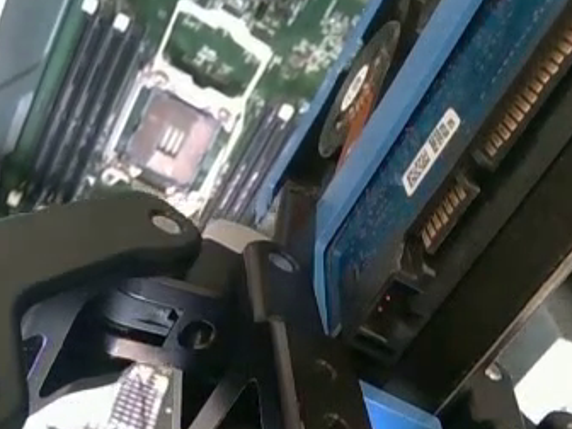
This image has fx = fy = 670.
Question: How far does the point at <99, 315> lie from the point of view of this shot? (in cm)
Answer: The camera is 9.9 centimeters from the point at <99, 315>.

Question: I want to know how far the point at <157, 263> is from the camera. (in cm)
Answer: Close to 9.8 centimeters.

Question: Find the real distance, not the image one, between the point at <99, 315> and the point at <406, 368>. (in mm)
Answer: roughly 48 millimeters

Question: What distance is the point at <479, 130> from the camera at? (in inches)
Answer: Close to 3.8 inches.

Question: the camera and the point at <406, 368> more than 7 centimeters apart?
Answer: Yep.

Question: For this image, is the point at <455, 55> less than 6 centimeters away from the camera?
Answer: Nope.

